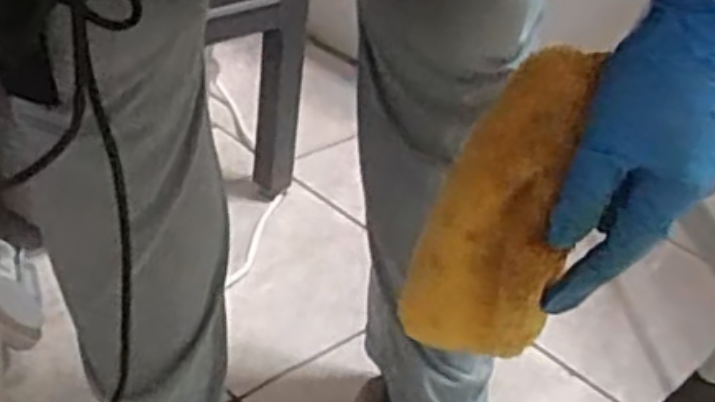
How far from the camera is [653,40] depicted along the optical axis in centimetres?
39.6

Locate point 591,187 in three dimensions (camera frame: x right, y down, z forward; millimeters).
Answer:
(100, -5, 407)

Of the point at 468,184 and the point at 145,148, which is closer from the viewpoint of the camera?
the point at 468,184

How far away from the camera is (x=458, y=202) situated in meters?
0.45

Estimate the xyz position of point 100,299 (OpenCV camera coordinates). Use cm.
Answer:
(-16.0, 6.1, 56.7)

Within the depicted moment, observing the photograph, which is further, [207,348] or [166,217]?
[207,348]

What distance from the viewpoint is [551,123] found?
16.42 inches

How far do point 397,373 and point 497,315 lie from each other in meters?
0.30

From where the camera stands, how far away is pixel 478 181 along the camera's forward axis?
43.9cm

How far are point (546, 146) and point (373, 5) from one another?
241 mm

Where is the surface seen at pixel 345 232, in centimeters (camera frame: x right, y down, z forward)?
(-1.5, 3.7, 108.5)

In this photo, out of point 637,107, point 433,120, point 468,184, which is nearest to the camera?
point 637,107

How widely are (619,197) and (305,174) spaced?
0.77m

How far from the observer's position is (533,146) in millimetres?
420

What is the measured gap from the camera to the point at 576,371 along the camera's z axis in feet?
3.17

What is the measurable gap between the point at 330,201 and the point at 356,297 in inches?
6.32

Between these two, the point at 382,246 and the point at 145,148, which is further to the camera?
the point at 382,246

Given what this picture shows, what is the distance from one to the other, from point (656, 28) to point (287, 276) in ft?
2.24

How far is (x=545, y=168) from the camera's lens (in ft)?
1.37

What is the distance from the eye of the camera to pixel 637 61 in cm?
39.9

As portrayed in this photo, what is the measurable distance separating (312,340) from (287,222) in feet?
0.61

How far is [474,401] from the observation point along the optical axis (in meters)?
0.75

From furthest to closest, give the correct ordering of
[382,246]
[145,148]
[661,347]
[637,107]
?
1. [661,347]
2. [382,246]
3. [145,148]
4. [637,107]
